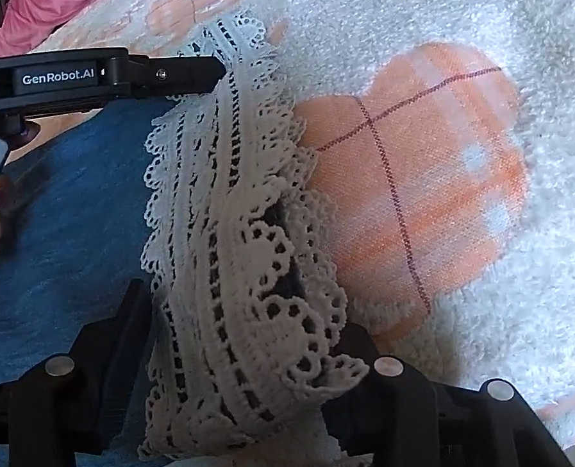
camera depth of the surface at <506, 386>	7.6 cm
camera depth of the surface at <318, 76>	15.2 cm
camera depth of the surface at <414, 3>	15.4 cm
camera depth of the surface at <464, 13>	13.7 cm
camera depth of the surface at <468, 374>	9.7 cm
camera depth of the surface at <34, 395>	6.1 cm
